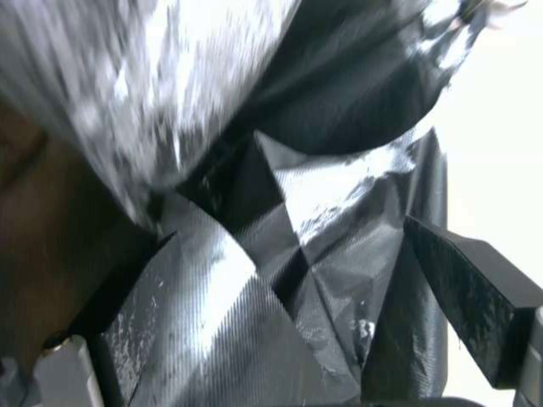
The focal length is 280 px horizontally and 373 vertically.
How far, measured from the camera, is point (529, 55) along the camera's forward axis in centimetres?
15.9

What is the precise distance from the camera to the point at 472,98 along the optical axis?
17.2 cm

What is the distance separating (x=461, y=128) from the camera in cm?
17.5

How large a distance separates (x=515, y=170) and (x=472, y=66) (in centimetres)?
5.5

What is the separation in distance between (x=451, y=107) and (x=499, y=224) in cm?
6.3

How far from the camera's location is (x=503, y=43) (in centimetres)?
16.4

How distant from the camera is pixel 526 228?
164 mm

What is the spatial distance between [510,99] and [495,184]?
0.04 m

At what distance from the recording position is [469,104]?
0.567ft

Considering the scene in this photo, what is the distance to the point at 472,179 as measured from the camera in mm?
175

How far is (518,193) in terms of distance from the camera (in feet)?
0.54

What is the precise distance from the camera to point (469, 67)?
173 mm

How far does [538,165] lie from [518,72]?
0.04m

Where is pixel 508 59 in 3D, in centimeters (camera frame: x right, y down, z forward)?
(14.2, -6.7, 16.3)

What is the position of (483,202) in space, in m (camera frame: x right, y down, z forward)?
(0.135, -0.002, 0.173)

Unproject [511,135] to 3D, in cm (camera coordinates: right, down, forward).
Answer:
(14.6, -3.2, 16.5)
